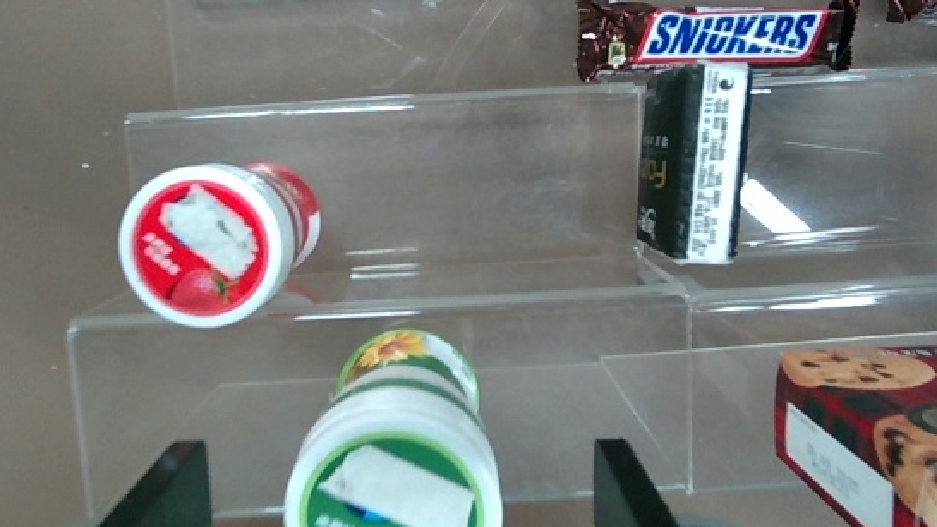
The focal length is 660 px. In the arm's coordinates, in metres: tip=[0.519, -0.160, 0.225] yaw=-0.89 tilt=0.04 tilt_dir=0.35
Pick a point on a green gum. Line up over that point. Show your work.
Green gum: pixel (393, 498)
Where the gripper would land: (405, 438)
Gap right in the picture ≈ -0.003 m
Gap up in the picture ≈ -0.015 m
Picture right, in the arm's axes = (cos(yaw), sin(yaw)) = (cos(-0.89), sin(-0.89)) = (0.629, -0.777)
Picture up, in the arm's axes = (-sin(yaw), cos(yaw)) = (0.777, 0.629)
Move = gap right * picture right + gap up * picture up = -0.003 * (0.629, -0.777) + (-0.015) * (0.777, 0.629) = (-0.014, -0.007) m
Target = tip + move = (0.519, -0.160) + (-0.014, -0.007) = (0.505, -0.167) m
Length of the move = sqrt((-0.014)^2 + (-0.007)^2) = 0.016 m
Lined up already (within 0.02 m)? 0.016 < 0.02, so yes
